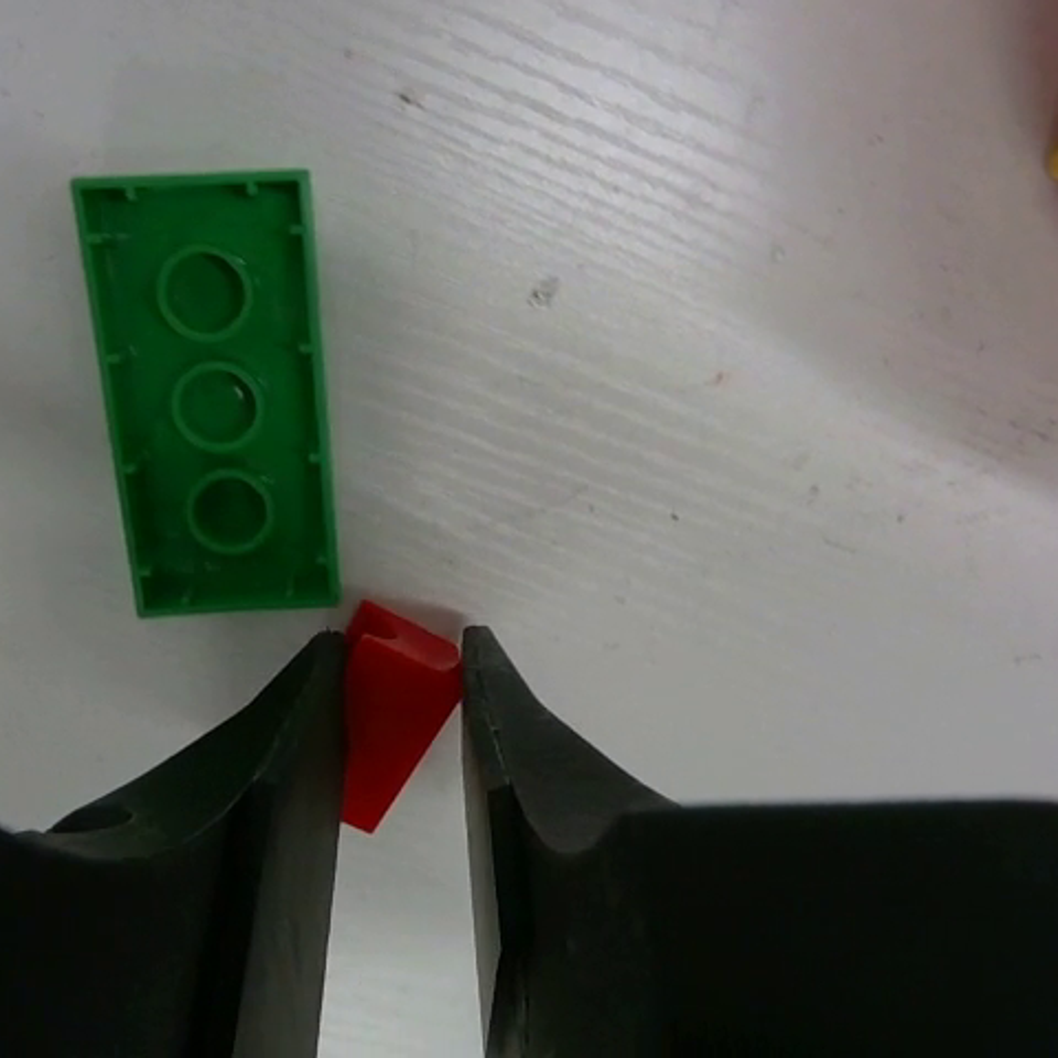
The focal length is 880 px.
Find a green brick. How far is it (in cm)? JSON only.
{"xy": [199, 263], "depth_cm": 12.2}
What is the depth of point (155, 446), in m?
0.129
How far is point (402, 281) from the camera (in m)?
0.134
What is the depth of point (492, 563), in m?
0.150
